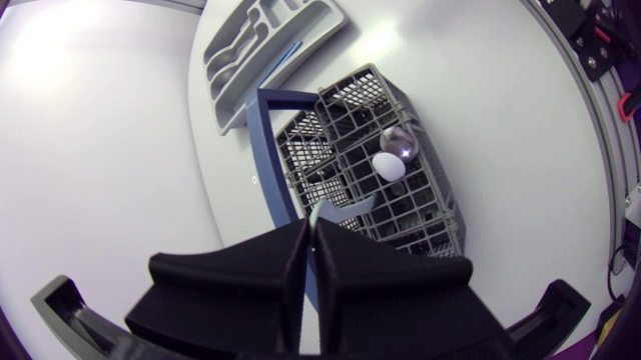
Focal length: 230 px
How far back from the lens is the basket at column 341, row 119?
The depth is 212 mm.
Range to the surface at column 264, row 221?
491 mm or so.
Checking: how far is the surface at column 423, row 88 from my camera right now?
It's 268 mm away.
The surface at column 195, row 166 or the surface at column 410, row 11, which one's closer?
Going with the surface at column 410, row 11.
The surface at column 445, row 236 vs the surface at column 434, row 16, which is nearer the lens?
The surface at column 445, row 236, I think.
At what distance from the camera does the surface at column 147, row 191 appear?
The surface at column 147, row 191 sits about 538 mm away.
